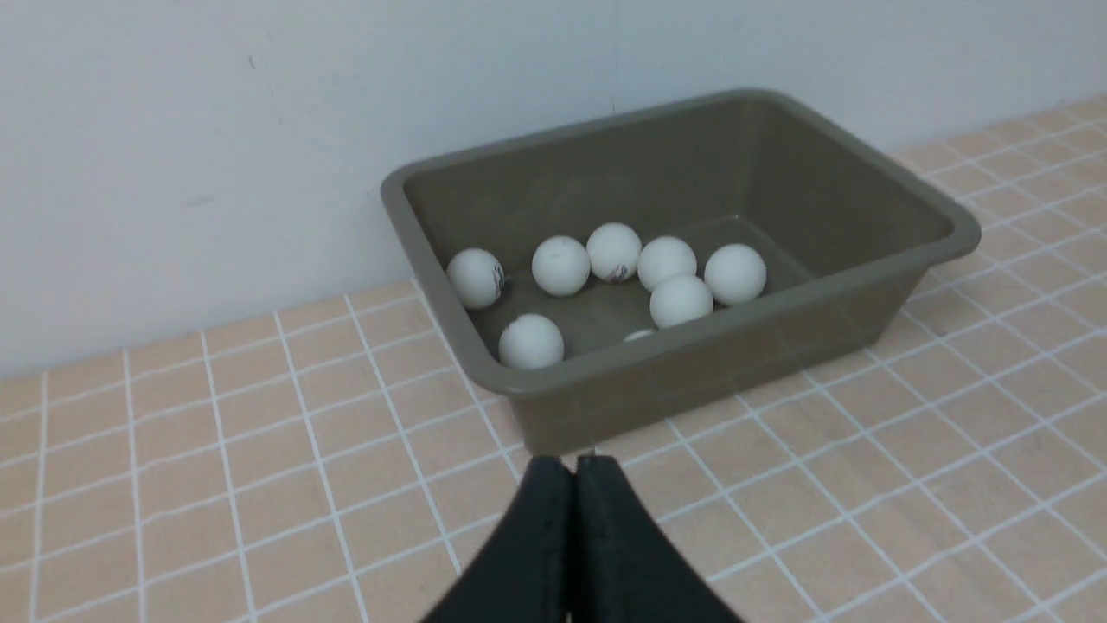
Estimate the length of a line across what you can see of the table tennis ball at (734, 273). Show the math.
Actual span ~ 3.8 cm
Edge pixels: (709, 287), (762, 260)
Span in pixels = sqrt((762 - 709)**2 + (287 - 260)**2) = 59 px
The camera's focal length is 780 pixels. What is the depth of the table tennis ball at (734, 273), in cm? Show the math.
Depth = focal length * actual span / span in pixels = 780 * 3.8 / 59 = 50.2 cm
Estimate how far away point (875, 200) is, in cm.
49.5
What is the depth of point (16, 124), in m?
0.422
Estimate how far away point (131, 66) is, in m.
0.427
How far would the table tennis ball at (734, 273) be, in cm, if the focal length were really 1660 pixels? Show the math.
Depth = focal length * actual span / span in pixels = 1660 * 3.8 / 59 = 106.9 cm
